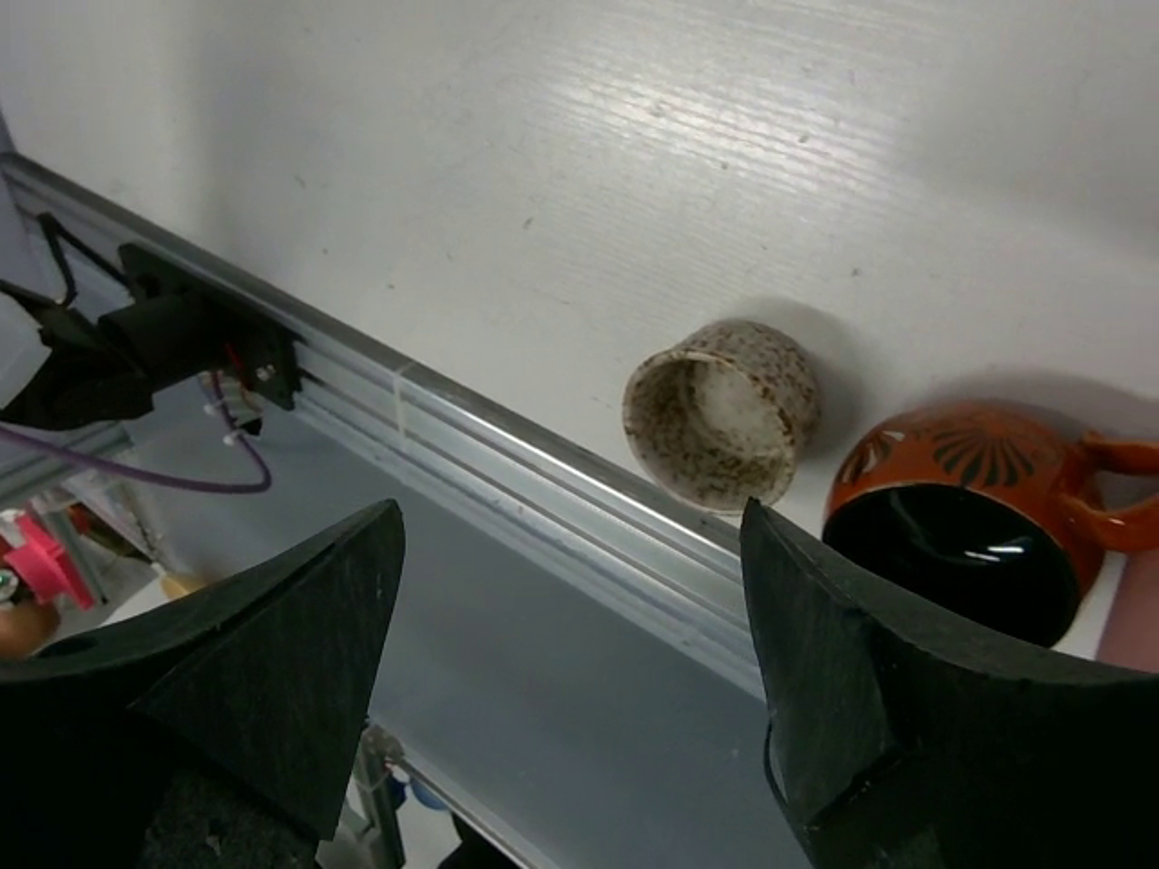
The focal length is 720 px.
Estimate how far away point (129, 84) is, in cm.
45.2
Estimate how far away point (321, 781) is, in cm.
10.5
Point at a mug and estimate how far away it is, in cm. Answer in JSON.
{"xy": [964, 502], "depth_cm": 20.4}
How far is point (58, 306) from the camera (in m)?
0.460
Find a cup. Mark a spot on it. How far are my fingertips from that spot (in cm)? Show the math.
Where the fingertips would meet: at (567, 518), depth ≈ 14.9 cm
Cup: at (721, 411), depth ≈ 30.0 cm
Forward = object depth - fingertip depth = 30.0 - 14.9 = 15.1 cm
Right of the fingertips ≈ 5.9 cm
Down from the fingertips ≈ -2.6 cm
Straight-line distance = √(forward² + right² + down²) = √(15.1² + 5.9² + (-2.6)²) = 16.4 cm
